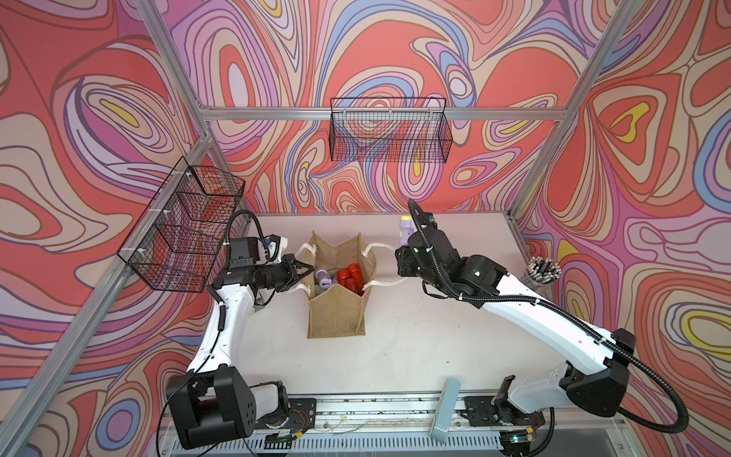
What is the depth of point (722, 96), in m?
0.521
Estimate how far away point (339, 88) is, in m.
0.874
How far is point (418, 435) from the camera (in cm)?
72.4
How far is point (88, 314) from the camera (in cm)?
54.0
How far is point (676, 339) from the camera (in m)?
0.603
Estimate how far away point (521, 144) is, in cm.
101.1
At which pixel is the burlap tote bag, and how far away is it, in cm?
(340, 312), 81.3 cm
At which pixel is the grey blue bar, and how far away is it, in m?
(452, 385), 0.773 m
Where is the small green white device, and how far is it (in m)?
(254, 308), 0.915 m
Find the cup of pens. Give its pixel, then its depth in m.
(542, 269), 0.864 m
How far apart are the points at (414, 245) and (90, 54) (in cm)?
75.0
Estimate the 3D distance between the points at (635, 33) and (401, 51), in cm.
58.2
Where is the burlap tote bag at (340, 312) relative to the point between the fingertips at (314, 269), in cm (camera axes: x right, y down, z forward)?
7.3, 12.7, 2.4
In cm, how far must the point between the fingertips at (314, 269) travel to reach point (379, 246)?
20.0
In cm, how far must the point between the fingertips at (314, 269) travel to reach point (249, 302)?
25.2
